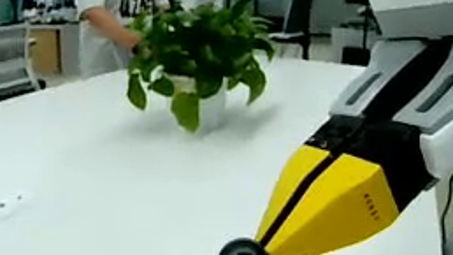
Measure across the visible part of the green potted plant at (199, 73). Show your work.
Physical span ~ 26.7 cm
Endpoints: (195, 8), (204, 129)
Span in the image = sqrt((204 - 195)**2 + (129 - 8)**2) = 121 px
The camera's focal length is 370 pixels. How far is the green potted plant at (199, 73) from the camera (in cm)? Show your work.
Depth = focal length * physical span / span in the image = 370 * 26.7 / 121 = 81.6 cm
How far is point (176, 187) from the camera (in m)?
0.585
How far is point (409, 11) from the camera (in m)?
0.162
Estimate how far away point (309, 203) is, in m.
0.123
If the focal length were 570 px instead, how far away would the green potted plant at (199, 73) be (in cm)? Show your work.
Depth = focal length * physical span / span in the image = 570 * 26.7 / 121 = 125.8 cm
